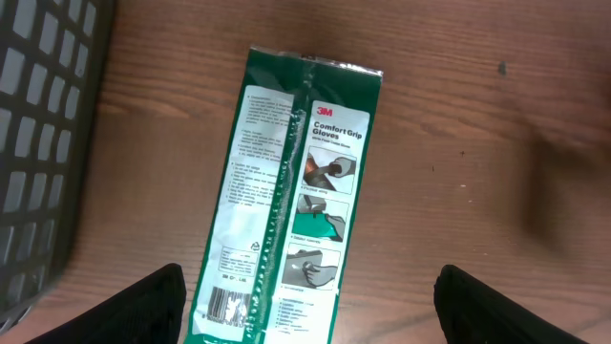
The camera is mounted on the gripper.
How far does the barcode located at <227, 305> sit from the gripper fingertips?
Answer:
21.4 cm
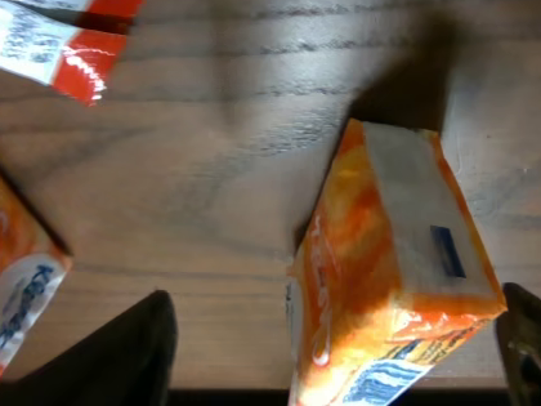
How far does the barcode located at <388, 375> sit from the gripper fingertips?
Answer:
1.7 cm
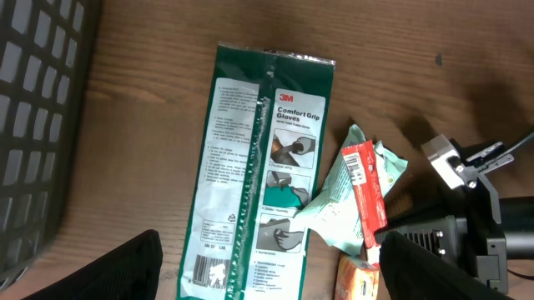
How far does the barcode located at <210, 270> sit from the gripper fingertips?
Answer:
21.4 cm
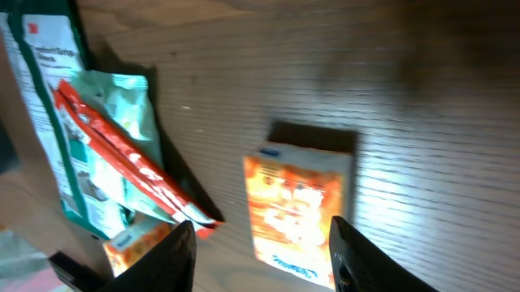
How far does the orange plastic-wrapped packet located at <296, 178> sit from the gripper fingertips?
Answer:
4.0 cm
